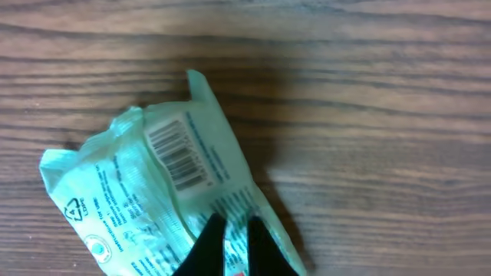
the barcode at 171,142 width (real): 1.3 cm.
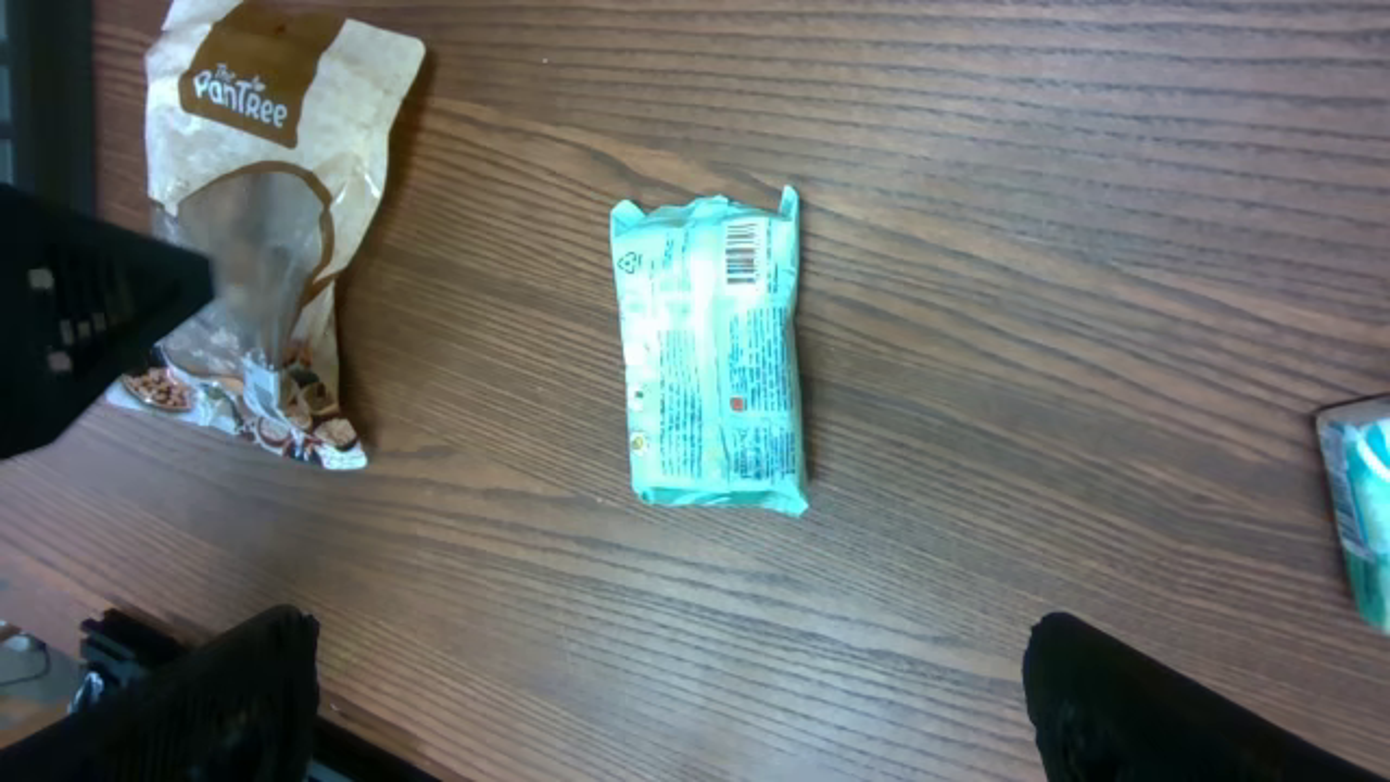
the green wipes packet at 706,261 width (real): 7.0 cm.
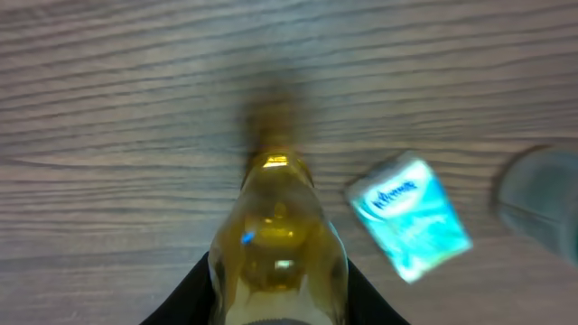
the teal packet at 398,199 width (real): 5.3 cm.
